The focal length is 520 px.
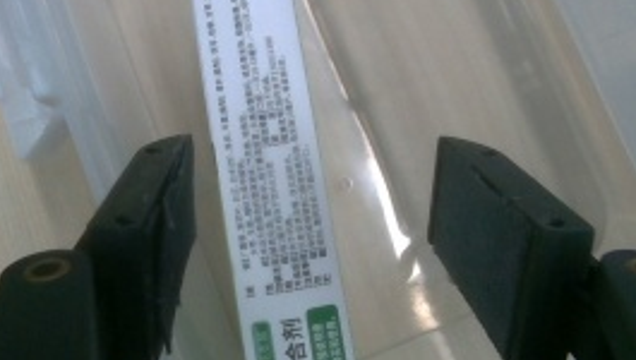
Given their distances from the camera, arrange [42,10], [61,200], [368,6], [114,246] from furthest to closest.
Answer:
[368,6] → [61,200] → [42,10] → [114,246]

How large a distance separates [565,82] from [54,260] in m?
0.246

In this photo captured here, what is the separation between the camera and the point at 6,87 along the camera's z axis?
16.7 centimetres

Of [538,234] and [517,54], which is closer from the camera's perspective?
[538,234]

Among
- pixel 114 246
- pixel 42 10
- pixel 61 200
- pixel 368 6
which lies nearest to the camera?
pixel 114 246

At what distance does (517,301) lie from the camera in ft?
0.260

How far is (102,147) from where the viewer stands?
0.446 ft

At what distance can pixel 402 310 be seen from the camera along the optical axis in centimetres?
24.0

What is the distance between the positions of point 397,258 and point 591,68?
0.422 ft

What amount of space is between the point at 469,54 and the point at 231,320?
16.3cm

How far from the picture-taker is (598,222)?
0.252 m

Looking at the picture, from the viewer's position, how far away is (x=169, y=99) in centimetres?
23.0

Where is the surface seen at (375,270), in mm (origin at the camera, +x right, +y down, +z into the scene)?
(25, 39, 239)

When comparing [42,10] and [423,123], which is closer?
[42,10]

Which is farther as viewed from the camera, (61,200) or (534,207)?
(61,200)

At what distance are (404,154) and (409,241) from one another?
3.9 cm

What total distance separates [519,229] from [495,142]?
7.05 inches

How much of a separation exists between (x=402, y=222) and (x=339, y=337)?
108 mm

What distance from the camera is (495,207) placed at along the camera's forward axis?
0.085 m

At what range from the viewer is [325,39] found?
240 millimetres

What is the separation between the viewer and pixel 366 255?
23.8cm

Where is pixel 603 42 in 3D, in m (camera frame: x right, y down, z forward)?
(0.135, -0.066, 0.256)

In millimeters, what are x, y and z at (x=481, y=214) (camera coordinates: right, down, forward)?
(26, 6, 89)
